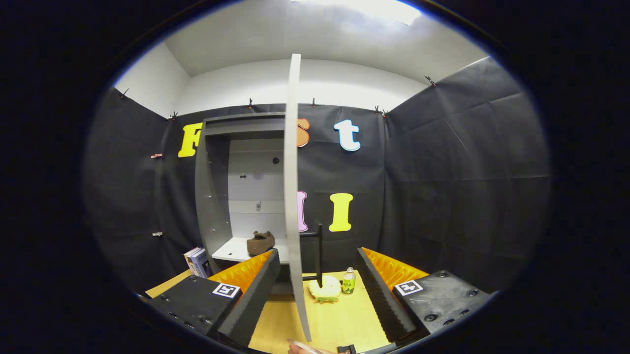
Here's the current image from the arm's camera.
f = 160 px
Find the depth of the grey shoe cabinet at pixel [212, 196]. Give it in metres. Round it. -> 0.58 metres
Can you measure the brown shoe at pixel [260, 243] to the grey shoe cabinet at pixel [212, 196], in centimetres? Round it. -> 30 centimetres
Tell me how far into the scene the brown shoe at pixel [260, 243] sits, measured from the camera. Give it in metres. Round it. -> 0.57 metres
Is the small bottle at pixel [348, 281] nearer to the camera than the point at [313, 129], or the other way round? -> the small bottle at pixel [348, 281]
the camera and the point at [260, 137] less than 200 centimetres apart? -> yes
